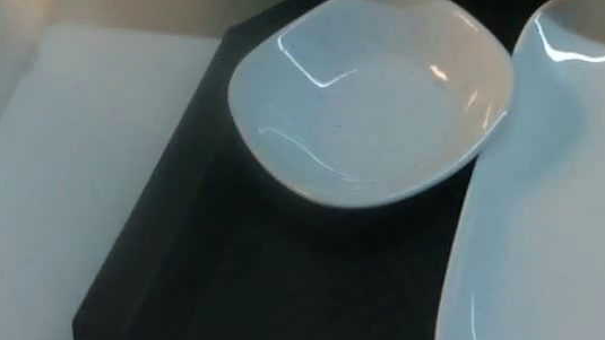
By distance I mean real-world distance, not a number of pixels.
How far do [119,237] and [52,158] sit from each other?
95mm

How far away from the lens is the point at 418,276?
45.4 cm

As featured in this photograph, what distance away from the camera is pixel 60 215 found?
532 millimetres

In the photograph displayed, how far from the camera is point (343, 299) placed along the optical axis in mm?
458

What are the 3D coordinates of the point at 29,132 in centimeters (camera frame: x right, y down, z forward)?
(-13.9, -2.0, 56.9)

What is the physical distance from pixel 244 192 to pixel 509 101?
13.4 cm

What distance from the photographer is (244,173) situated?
0.507 metres

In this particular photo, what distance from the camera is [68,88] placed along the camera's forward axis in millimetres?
581

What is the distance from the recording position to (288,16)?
53.9cm

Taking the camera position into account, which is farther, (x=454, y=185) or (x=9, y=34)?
(x=9, y=34)

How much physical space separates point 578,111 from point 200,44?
0.212 metres

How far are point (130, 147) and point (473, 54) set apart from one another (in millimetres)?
181

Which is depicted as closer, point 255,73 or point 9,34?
point 255,73

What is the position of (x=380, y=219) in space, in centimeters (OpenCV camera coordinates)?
(3.6, 2.3, 47.5)

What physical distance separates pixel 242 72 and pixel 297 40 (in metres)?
0.034

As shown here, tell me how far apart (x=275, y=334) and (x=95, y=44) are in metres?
0.220

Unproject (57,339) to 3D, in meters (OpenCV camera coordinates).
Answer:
(-0.108, 0.076, 0.491)

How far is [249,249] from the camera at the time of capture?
487 millimetres

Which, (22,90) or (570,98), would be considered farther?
(22,90)

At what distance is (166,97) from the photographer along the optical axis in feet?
1.828

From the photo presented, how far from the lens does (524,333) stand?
421mm
